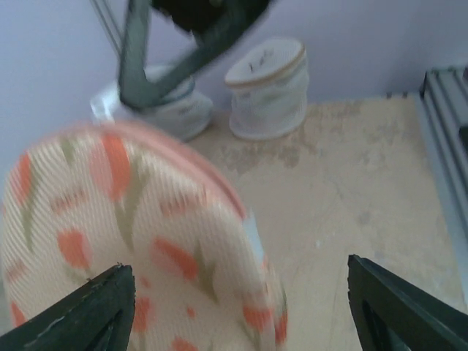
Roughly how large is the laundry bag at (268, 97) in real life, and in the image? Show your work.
Actual size ~ 19.7 cm
Endpoints: (263, 42), (273, 137)
Apparent size = sqrt((273 - 263)**2 + (137 - 42)**2) = 96 px
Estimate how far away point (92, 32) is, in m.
0.69
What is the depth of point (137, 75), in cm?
12.5
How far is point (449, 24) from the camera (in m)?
0.54
